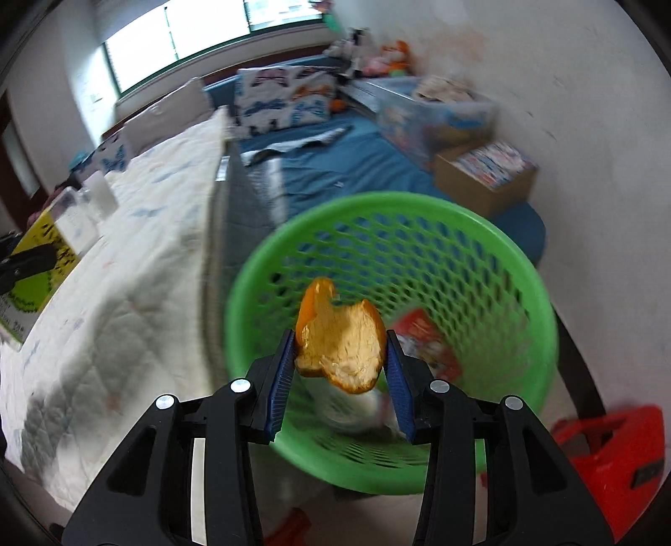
[request] Which one is closer up, pixel x=248, y=210 or pixel x=271, y=100?
[reply] pixel x=248, y=210
[request] From where the camera stands, is pixel x=491, y=173 or pixel x=267, y=332 closer?
[reply] pixel x=267, y=332
[request] does pixel x=442, y=149 sit further than 400 mm away from the lens
(yes/no)
[reply] Yes
[request] What's the distance to pixel x=227, y=97 from the camera position? (in mm) Just the number.
[reply] 1207
